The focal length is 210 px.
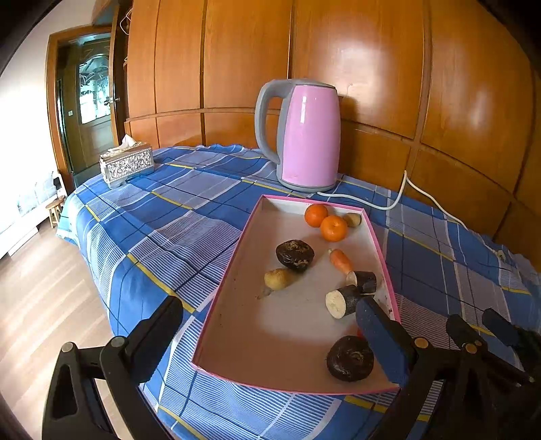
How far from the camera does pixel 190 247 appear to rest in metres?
0.288

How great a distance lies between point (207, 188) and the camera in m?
0.460

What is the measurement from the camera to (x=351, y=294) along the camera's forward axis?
192mm

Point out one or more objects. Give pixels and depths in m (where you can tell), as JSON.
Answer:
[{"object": "silver tissue box", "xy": [126, 164], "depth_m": 0.483}, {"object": "carrot", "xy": [339, 259], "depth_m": 0.258}, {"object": "wood floor", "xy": [40, 290]}, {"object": "pink kettle", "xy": [304, 135], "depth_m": 0.380}, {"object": "pink-rimmed tray", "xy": [222, 298], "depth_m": 0.208}, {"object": "small tan fruit", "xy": [278, 278], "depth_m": 0.223}]

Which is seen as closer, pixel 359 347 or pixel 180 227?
pixel 359 347

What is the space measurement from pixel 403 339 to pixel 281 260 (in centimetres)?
19.6

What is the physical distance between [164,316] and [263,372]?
0.403ft

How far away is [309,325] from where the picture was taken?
20.0 cm

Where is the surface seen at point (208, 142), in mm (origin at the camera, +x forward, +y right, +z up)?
(781, -251, 389)

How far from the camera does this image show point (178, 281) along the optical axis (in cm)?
23.9

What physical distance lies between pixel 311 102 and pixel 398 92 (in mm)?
277

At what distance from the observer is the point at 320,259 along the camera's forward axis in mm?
280

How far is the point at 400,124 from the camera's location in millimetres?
410

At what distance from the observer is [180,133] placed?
825 millimetres

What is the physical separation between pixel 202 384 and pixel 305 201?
1.037 feet

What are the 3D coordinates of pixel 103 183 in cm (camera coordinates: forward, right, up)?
(51.3, -54.7, 17.3)

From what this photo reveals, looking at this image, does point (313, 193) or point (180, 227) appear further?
point (313, 193)

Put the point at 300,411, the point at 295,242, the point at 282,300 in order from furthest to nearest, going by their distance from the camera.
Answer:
the point at 295,242 → the point at 282,300 → the point at 300,411
